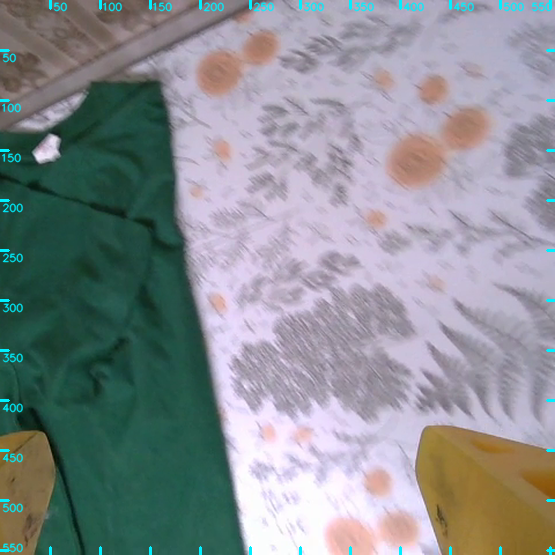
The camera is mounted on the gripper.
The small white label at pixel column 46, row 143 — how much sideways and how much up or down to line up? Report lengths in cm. 17.5 left, then 0.4 up
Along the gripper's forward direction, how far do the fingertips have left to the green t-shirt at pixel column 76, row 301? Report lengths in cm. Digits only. 30.4
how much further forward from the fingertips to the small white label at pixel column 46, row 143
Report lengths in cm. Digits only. 38.3
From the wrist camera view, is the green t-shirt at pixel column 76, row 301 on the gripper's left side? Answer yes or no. yes
